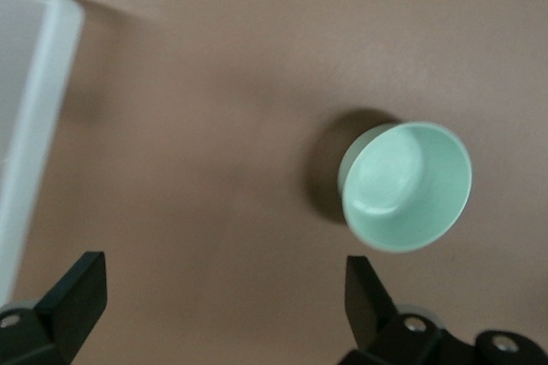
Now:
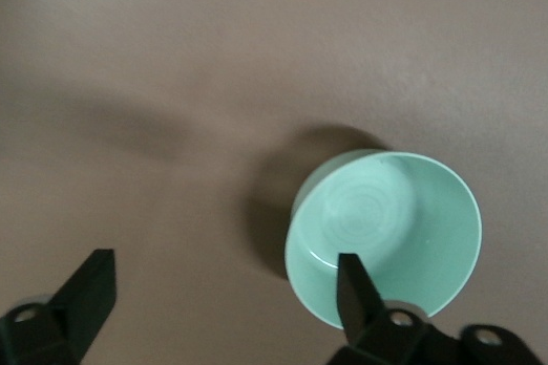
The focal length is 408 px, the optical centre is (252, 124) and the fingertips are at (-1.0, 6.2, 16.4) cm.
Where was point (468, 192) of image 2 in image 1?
[461, 148]
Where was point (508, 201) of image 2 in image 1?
[487, 155]
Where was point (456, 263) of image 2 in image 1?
[454, 199]
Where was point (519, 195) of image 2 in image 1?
[494, 150]
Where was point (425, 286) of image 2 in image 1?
[433, 217]
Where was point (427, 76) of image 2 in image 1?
[427, 69]
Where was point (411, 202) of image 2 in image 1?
[420, 160]
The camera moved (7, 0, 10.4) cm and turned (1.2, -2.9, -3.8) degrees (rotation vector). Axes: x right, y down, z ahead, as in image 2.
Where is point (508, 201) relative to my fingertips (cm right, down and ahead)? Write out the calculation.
In image 1: (487, 155)
Lens distortion: small
Corrected for the turn = (487, 155) rotated by (-1.2, 2.9, 3.8) degrees = (513, 181)
Parallax in y = 181 - 201 = -20 px
Pixels from centre = 181 - 124 = 57 px
Depth = (focal length · move down - pixels from centre · move ahead) / parallax = (408 · 0 - 57 · 10.4) / (-20) = (0 - 592.8) / (-20) = -592.8 / (-20) = 29.6 cm
Right of the camera ≈ 18.8 cm
Down from the camera ≈ 5.7 cm
From the fingertips = (right, down, depth) - fingertips = (18.8, 5.7, 29.6) - (-1.0, 6.2, 16.4) = (19.8, -0.5, 13.2) cm
Between the fingers? no
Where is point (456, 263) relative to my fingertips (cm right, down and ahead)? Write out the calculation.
In image 1: (454, 199)
Lens distortion: small
Corrected for the turn = (454, 199) rotated by (-1.2, 2.9, 3.8) degrees = (475, 224)
Parallax in y = 224 - 263 = -39 px
Pixels from centre = 224 - 124 = 100 px
Depth = (focal length · move down - pixels from centre · move ahead) / parallax = (408 · 0 - 100 · 10.4) / (-39) = (0 - 1040) / (-39) = -1040 / (-39) = 26.7 cm
Right of the camera ≈ 13.5 cm
Down from the camera ≈ 9.2 cm
From the fingertips = (right, down, depth) - fingertips = (13.5, 9.2, 26.7) - (-1.0, 6.2, 16.4) = (14.5, 3.0, 10.3) cm
Between the fingers? no
